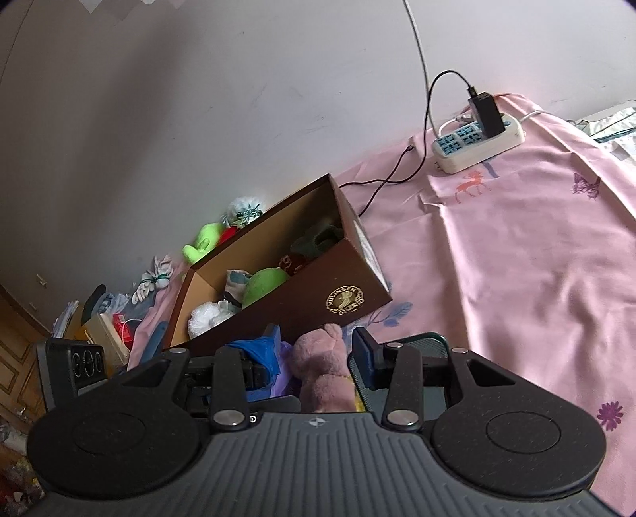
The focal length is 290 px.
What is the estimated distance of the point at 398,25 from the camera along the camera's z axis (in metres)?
0.464

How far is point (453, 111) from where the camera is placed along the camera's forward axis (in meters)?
0.576

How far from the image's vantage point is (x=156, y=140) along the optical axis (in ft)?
2.195

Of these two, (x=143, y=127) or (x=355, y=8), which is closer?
(x=355, y=8)

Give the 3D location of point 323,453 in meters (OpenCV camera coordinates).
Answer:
(0.001, 0.036, 0.046)

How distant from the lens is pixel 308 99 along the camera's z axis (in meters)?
0.598

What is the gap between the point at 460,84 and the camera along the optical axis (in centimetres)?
53.2

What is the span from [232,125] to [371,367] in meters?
0.694

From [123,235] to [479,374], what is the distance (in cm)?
111.3

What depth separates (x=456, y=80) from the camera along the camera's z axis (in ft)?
1.732

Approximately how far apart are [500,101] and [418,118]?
0.203 m

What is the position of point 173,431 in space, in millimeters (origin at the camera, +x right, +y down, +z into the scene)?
(-29, 35, 47)

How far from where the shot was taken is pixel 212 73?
558 mm

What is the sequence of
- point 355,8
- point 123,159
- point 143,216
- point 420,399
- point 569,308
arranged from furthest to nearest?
point 143,216 → point 123,159 → point 355,8 → point 569,308 → point 420,399

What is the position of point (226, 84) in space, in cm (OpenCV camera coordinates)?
(-21.2, -40.2, 57.5)

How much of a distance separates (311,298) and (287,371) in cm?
8.5

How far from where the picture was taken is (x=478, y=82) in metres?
0.518

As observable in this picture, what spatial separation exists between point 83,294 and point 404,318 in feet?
5.088

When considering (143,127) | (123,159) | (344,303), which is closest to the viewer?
(344,303)

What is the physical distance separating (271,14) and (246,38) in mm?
79

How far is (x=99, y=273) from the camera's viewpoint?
1038 mm

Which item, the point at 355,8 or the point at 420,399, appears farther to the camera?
the point at 355,8
